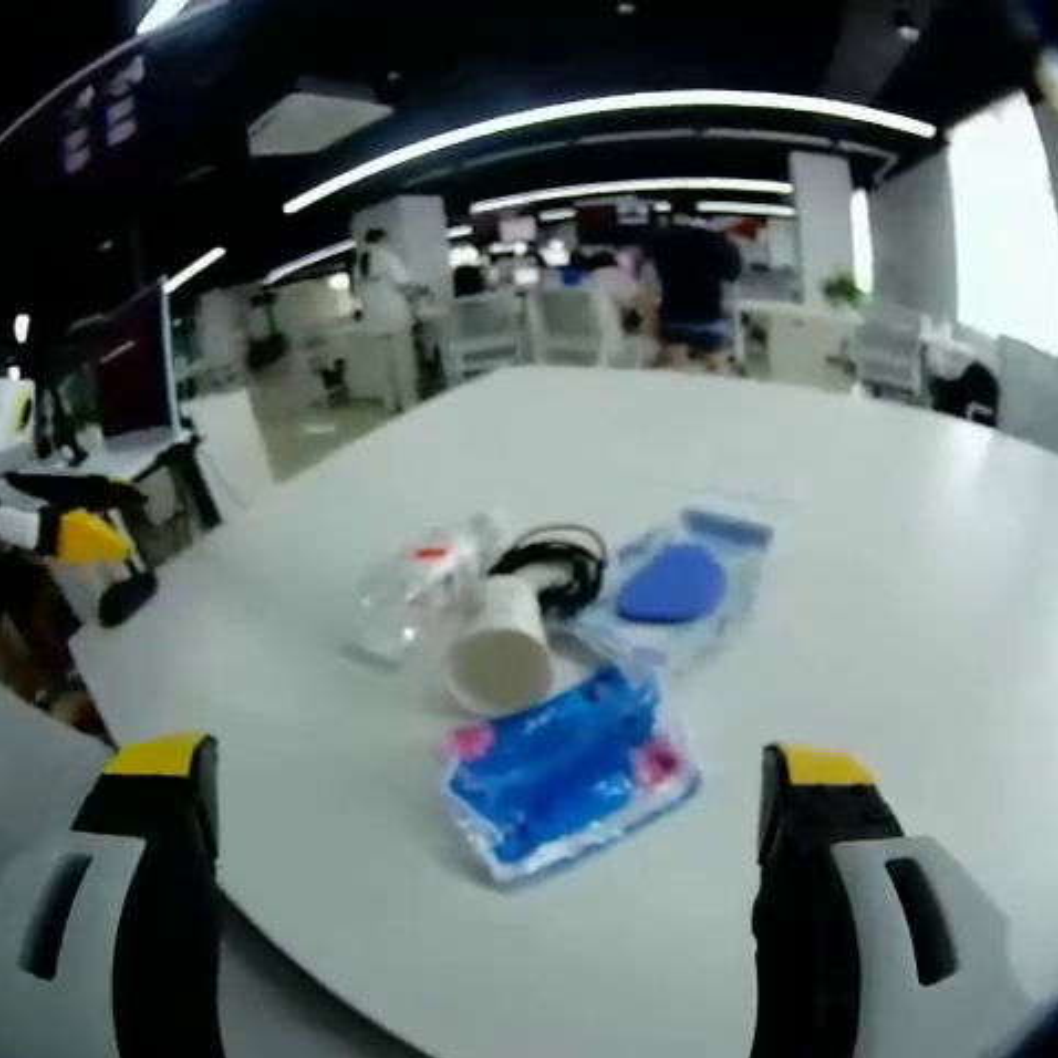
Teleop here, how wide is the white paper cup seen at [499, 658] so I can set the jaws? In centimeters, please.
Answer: I'd say 5.7cm.
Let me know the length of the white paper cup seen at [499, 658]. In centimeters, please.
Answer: Somewhere around 9.6cm.
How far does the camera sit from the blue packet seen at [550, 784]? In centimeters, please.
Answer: 22.5cm.
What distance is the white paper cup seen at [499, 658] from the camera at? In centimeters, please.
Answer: That's 27.9cm.
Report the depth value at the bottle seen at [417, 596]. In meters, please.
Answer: Roughly 0.364m from the viewpoint.
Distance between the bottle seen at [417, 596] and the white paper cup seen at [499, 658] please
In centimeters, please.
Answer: Roughly 10.8cm in a straight line.
